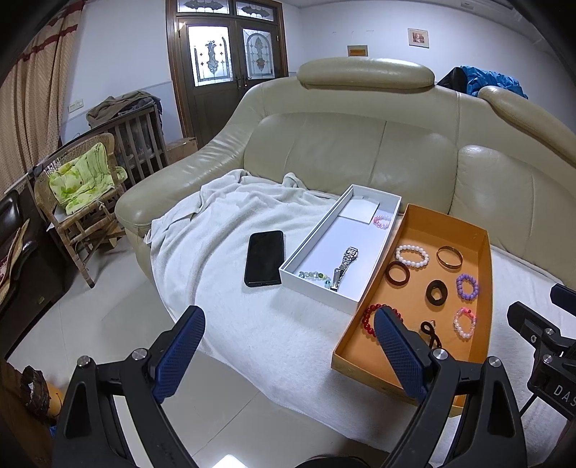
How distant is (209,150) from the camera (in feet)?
2.672

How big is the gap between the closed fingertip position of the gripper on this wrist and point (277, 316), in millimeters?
224

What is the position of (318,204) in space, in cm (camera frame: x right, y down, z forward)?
(7.9, -11.3, 56.7)

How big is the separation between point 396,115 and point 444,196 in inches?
12.18

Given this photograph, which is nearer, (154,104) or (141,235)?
(141,235)

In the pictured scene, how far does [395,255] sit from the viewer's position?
1.280 ft

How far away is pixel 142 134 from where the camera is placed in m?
1.312

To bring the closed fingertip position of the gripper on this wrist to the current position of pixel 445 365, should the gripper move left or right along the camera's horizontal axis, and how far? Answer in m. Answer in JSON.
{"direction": "right", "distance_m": 0.060}

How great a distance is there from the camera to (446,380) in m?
0.052

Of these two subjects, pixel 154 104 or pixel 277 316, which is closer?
pixel 277 316

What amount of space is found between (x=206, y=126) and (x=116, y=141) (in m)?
1.546

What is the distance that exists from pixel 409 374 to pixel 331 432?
632 mm

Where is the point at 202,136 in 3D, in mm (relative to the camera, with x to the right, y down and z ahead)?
(-1116, -1444, 2470)

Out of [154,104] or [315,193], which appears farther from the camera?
[154,104]

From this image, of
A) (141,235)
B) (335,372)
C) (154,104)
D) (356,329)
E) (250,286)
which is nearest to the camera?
(335,372)

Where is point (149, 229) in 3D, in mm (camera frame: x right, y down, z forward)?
(-403, -53, 555)

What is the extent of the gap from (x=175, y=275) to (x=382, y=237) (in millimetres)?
450

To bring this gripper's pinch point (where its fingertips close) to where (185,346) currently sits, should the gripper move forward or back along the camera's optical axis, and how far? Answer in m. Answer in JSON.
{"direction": "back", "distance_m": 0.044}

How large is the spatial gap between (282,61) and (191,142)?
2.475 m

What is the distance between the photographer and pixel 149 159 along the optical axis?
146.1 centimetres

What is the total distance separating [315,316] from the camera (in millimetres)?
331

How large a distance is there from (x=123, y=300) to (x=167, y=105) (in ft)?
7.166

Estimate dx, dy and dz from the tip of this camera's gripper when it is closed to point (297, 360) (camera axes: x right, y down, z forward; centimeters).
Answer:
(1.4, 12.8, 15.9)

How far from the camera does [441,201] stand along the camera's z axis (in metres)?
0.475

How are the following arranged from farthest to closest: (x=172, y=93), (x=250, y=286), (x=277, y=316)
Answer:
(x=172, y=93) → (x=250, y=286) → (x=277, y=316)

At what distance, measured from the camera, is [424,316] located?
28.5 centimetres

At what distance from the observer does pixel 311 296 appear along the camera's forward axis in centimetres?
34.6
